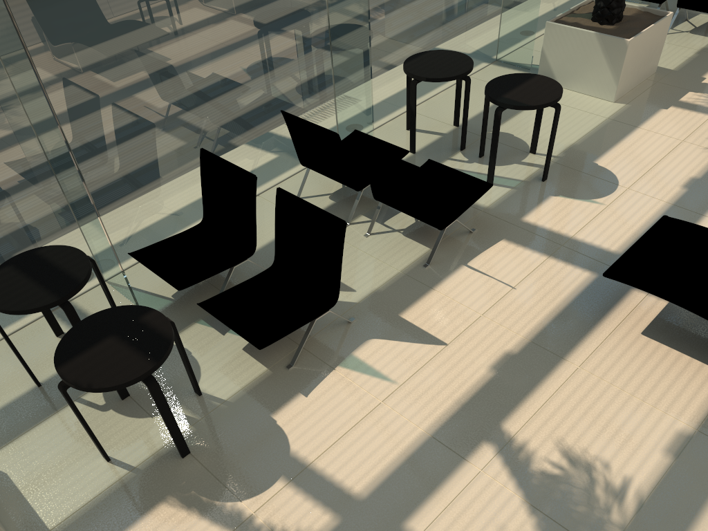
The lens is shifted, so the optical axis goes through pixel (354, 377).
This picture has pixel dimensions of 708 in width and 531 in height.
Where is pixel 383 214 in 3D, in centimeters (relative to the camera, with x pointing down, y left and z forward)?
(-150, -27, 556)

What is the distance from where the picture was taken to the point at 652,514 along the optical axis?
342 cm

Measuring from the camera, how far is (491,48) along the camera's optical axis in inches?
294

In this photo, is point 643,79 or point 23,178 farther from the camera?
point 643,79

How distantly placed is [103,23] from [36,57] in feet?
1.73

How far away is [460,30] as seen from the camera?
689 cm

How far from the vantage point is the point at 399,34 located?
20.4ft

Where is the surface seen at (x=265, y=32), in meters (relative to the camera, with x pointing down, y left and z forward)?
(-2.91, 0.75, 5.08)

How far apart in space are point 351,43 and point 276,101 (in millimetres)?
853

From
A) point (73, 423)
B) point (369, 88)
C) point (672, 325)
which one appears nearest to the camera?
point (73, 423)

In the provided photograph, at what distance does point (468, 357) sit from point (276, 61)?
3.19m

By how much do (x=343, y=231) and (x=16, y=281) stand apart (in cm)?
218

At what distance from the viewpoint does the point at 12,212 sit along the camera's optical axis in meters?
4.32

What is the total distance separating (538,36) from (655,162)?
11.1 ft

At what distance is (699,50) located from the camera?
24.7 ft

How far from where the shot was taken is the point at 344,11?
5.30 meters

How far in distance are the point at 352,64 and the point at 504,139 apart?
71.2 inches

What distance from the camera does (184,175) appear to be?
520cm

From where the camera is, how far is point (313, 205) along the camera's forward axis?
13.6 ft

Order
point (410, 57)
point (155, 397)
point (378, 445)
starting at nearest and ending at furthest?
point (155, 397), point (378, 445), point (410, 57)

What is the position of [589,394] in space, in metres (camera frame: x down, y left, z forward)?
(0.11, -1.57, 4.02)

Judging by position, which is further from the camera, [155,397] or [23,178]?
[23,178]

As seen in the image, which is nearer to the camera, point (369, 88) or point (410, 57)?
point (369, 88)
